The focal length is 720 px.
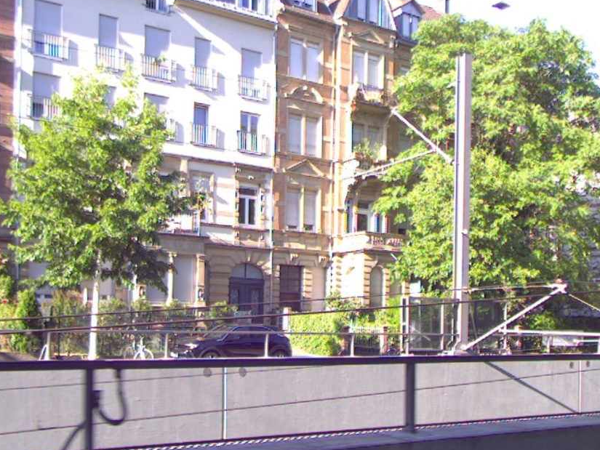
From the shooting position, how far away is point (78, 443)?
35.0ft

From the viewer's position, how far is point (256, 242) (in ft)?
114

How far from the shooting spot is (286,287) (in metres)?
36.2

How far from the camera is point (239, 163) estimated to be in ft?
114

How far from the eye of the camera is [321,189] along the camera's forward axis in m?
37.6

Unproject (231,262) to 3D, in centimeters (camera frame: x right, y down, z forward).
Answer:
(-333, 174, 3448)

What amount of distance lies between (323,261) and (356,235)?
2.26 m

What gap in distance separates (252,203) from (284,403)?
2291 centimetres

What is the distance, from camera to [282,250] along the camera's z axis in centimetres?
3594

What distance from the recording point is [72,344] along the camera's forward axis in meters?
25.9

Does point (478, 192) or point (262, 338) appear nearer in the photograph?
point (262, 338)

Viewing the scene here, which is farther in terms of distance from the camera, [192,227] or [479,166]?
[192,227]

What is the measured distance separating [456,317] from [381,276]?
21.0m

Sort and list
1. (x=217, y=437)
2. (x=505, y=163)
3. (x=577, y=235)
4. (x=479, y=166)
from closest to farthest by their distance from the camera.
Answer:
(x=217, y=437)
(x=479, y=166)
(x=505, y=163)
(x=577, y=235)

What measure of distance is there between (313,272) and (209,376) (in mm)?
25301

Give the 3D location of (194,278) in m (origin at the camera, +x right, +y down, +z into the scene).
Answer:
(-4.61, 2.24, 30.82)

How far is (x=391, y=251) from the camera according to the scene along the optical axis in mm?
37091

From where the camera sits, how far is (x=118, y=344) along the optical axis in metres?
25.3

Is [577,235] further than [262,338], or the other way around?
[577,235]

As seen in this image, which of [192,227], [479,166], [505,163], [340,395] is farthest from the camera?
[505,163]

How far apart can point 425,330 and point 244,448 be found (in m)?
5.14

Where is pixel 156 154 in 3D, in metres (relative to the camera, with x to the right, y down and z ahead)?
(-3.91, -1.81, 19.39)

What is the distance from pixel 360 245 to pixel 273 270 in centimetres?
444
